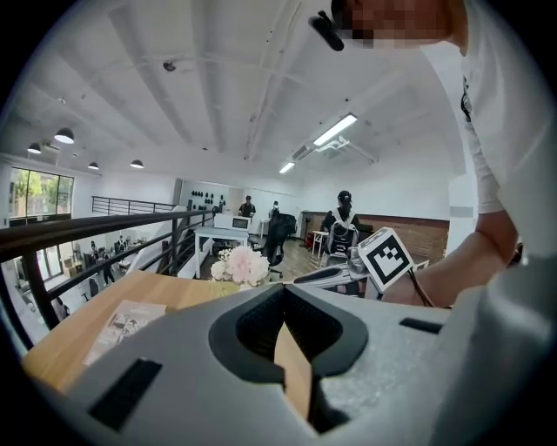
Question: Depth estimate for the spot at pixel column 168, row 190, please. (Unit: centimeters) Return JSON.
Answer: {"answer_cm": 477.9}

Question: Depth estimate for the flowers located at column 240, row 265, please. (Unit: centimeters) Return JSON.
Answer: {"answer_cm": 26.7}

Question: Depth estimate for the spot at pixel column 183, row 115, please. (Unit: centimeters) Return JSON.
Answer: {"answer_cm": 264.9}

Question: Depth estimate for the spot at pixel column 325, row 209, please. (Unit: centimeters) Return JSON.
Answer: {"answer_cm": 463.0}

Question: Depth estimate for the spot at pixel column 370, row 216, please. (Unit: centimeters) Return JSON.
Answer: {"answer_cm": 294.2}

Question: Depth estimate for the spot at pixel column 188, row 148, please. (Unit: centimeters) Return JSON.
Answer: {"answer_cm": 466.6}

